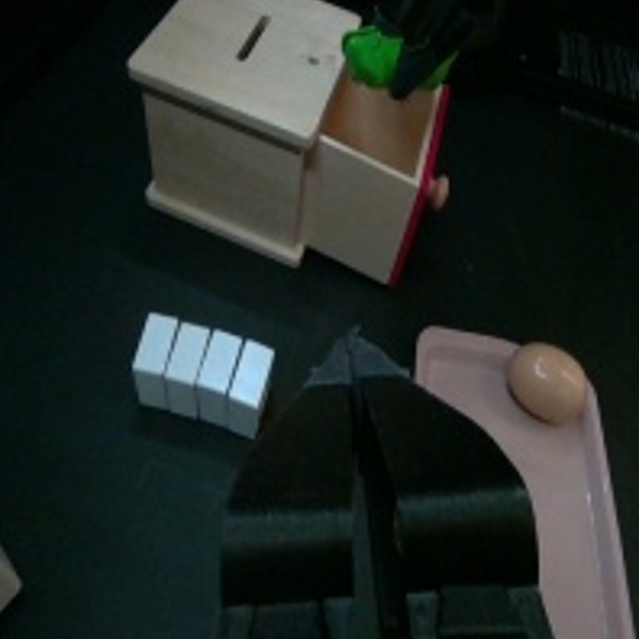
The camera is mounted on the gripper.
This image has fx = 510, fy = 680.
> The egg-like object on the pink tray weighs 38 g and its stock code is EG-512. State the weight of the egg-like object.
The egg-like object weighs 38 g.
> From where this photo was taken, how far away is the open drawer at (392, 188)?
roughly 425 millimetres
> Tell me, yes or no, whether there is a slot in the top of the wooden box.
Yes, there is.
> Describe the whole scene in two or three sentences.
A dark surface holds a wooden box with a slot in its top and a red-fronted drawer pulled open, with a black and bright green object above the drawer. Below the box are a row of four white blocks and a pink tray with an egg-like object on it. Dark gripper jaws reach in from the bottom of the view.
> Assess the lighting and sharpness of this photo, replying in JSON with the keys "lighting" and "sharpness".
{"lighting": "dim", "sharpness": "slightly soft"}
